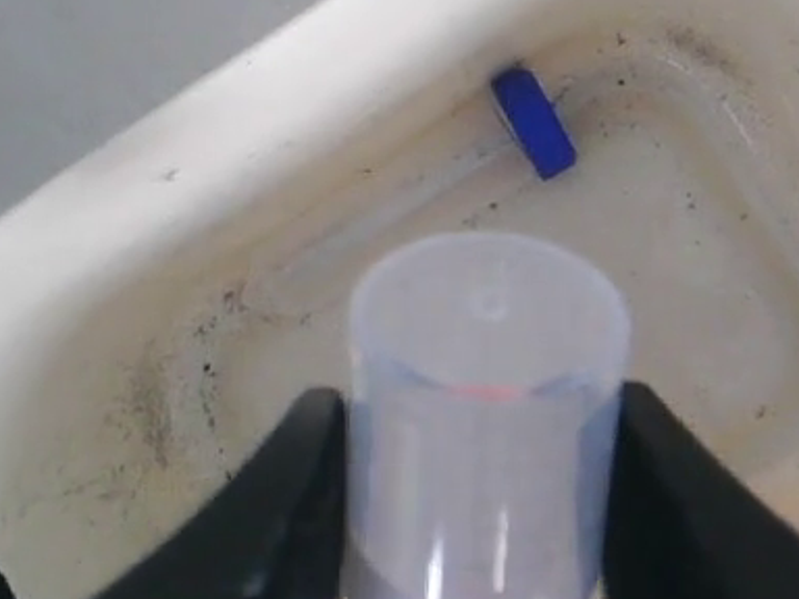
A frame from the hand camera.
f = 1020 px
**Question:** Is my end effector aligned on the blue-capped tube inside 0.05m?
**Answer:** yes

**Question:** Tool tip moves 0.1m along its heading. Still short of the blue-capped tube afterwards?
**Answer:** yes

